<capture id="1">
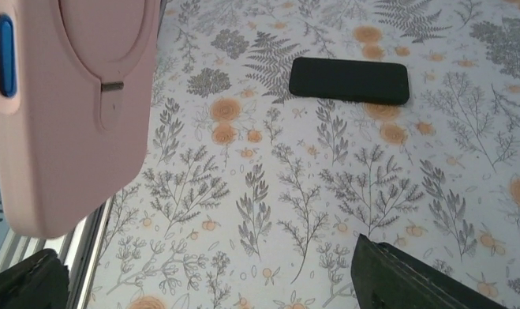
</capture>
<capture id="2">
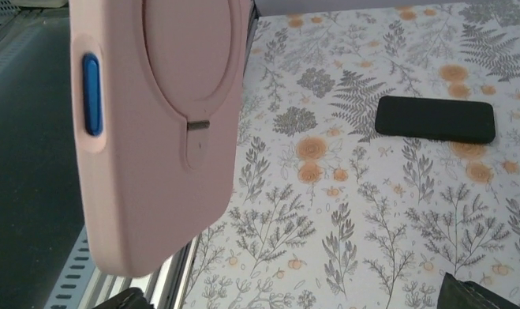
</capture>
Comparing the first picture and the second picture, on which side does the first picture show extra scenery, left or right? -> right
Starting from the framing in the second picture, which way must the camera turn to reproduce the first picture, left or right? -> right
